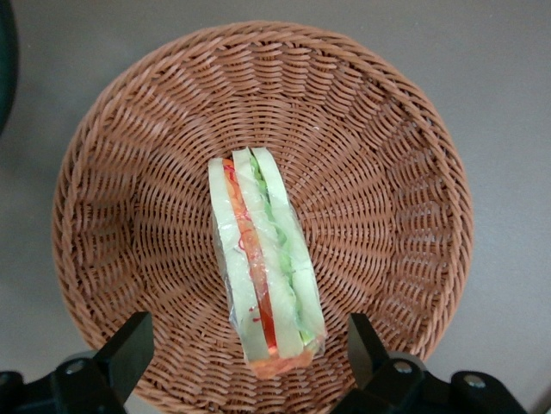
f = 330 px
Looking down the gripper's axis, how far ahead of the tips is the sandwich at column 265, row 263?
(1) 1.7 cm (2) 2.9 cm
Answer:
2
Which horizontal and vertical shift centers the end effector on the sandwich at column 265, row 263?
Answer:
Right by 0.5 cm; up by 1.8 cm
